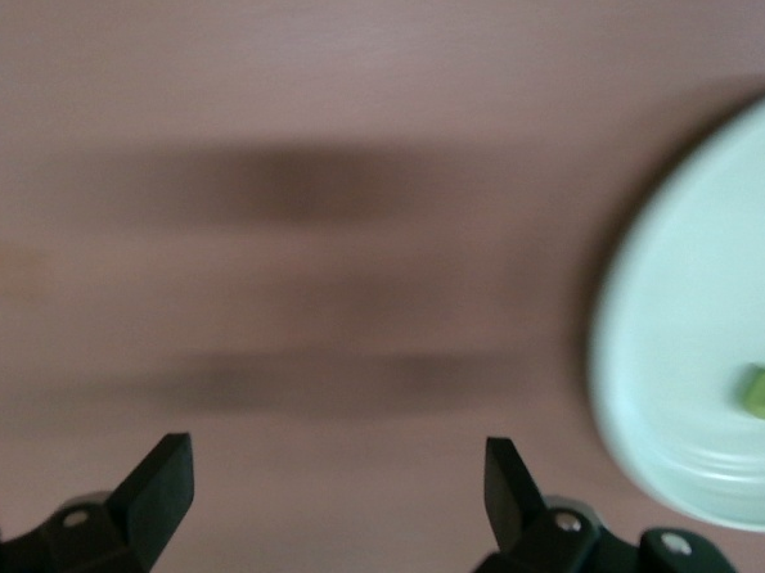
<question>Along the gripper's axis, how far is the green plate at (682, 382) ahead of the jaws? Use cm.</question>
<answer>5.2 centimeters.</answer>
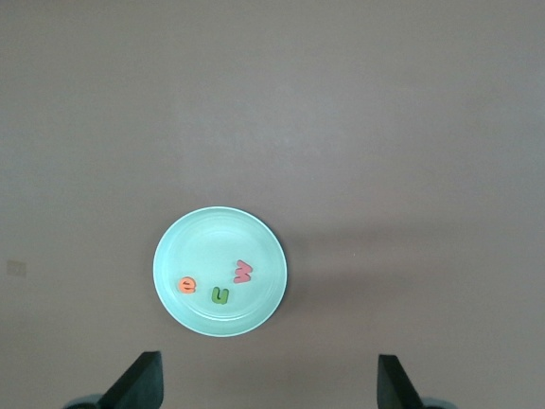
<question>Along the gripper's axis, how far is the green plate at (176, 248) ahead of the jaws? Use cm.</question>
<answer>39.5 centimeters.</answer>
